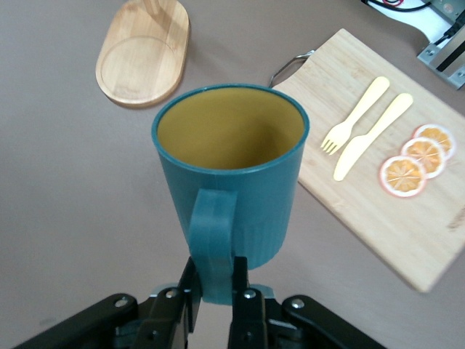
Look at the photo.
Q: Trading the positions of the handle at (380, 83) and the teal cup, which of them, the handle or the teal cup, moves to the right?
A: the teal cup
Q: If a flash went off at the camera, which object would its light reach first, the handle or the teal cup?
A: the teal cup
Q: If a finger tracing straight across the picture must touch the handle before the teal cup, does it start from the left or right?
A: right
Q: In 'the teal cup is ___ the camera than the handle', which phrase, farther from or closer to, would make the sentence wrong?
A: farther from
